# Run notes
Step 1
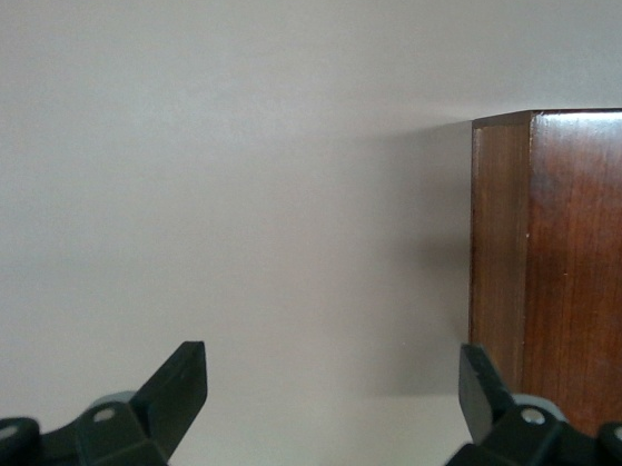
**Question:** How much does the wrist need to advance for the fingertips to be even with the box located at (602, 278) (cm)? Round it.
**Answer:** ~24 cm.

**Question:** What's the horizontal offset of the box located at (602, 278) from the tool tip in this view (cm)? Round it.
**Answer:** Right 24 cm.

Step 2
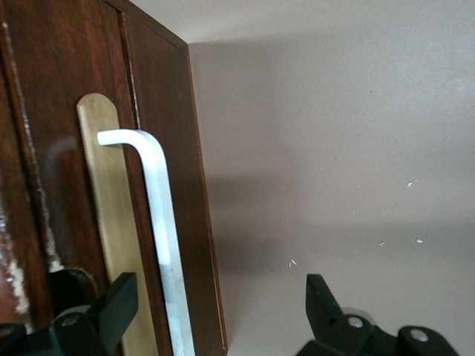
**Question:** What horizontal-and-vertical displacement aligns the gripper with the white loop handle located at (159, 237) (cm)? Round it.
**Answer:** Left 3 cm / up 3 cm.

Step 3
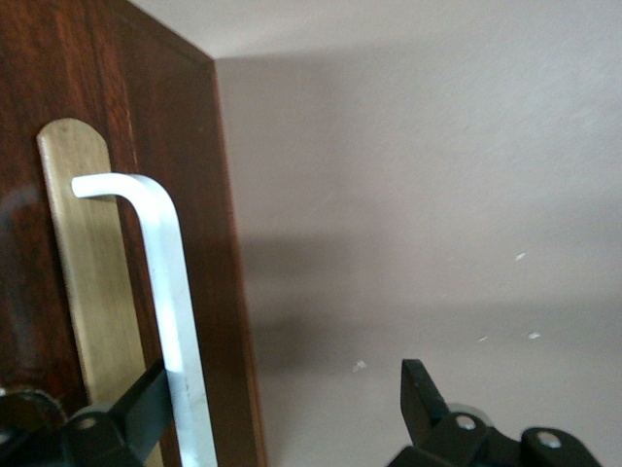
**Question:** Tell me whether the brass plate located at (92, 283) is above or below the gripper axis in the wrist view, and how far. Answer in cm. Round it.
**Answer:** Up 5 cm.

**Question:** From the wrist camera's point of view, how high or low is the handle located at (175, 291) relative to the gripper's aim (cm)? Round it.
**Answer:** Up 5 cm.

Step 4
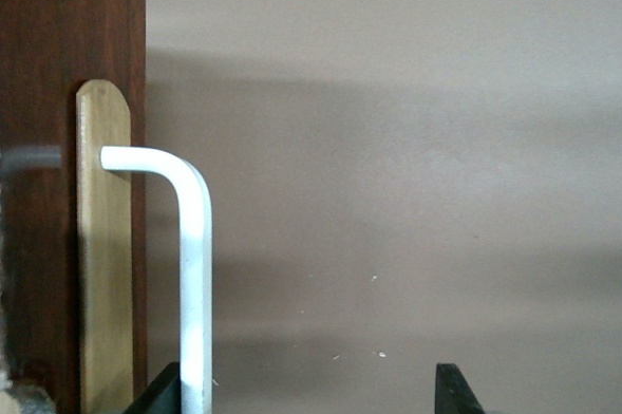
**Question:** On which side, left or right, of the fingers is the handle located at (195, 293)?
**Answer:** Left.

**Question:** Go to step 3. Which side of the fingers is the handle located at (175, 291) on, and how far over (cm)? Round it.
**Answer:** Left 4 cm.

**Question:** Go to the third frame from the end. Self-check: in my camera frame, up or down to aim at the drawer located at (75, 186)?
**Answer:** Up.

